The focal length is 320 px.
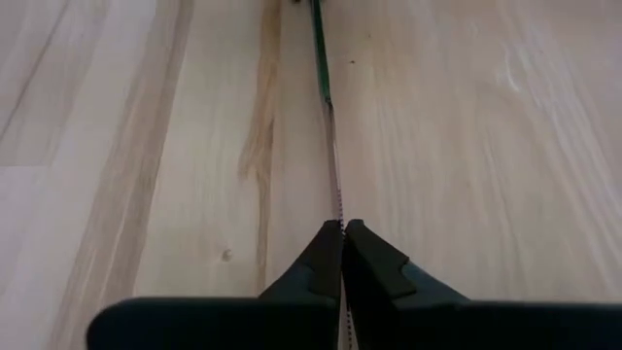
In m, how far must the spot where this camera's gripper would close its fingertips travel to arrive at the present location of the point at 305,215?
0.020

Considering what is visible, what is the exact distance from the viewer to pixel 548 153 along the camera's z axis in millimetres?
134

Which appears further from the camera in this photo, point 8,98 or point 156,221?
point 8,98

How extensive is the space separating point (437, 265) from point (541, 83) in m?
0.106

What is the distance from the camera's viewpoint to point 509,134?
0.138 m

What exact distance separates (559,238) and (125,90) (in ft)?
0.652

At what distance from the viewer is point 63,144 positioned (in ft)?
0.456

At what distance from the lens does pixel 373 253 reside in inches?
3.06

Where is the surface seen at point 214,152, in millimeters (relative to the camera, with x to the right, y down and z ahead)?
(-43, -11, 136)

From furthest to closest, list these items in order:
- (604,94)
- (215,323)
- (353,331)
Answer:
1. (604,94)
2. (353,331)
3. (215,323)

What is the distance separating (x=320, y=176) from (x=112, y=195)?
0.284 ft

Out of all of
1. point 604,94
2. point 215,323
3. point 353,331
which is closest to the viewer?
point 215,323

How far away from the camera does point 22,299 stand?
4.44 inches

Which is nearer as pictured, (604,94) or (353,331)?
(353,331)

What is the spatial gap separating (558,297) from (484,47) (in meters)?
0.119

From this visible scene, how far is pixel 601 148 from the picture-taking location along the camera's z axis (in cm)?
13.5

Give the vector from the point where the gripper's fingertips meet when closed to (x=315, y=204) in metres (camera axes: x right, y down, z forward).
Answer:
(-0.010, -0.007, 0.017)

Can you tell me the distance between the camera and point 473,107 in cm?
14.4

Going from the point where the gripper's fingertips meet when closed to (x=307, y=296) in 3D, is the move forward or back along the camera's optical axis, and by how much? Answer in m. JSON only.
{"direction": "back", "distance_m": 0.051}

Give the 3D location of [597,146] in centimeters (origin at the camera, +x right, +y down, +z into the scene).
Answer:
(12.4, -1.3, 13.5)

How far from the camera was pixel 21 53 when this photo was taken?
161mm

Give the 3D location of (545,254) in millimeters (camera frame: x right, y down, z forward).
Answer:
(88, 29, 117)

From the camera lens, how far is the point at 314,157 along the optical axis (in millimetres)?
135

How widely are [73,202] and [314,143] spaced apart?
4.05 inches

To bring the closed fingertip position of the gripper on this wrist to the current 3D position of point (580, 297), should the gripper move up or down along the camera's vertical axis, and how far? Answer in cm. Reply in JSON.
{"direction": "down", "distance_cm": 2.4}

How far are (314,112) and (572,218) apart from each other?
11.4 cm

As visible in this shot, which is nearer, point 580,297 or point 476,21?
point 580,297
